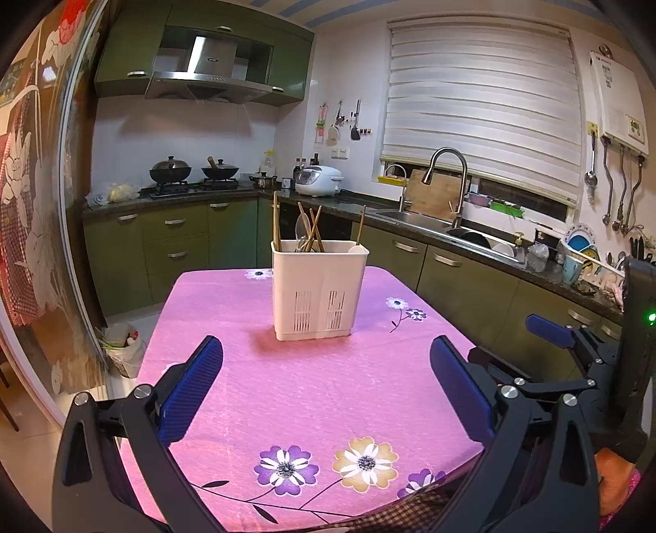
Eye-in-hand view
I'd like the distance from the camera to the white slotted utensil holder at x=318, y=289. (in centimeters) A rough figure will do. Seen from the camera, the white slotted utensil holder at x=318, y=289 lies at a depth of 38 centimetres.
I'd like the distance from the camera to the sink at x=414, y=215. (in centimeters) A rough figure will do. Seen from the camera, the sink at x=414, y=215 lies at a depth of 139 centimetres.
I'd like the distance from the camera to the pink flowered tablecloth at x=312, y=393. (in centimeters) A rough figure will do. Seen from the camera, the pink flowered tablecloth at x=312, y=393 lies at a depth of 31 centimetres.
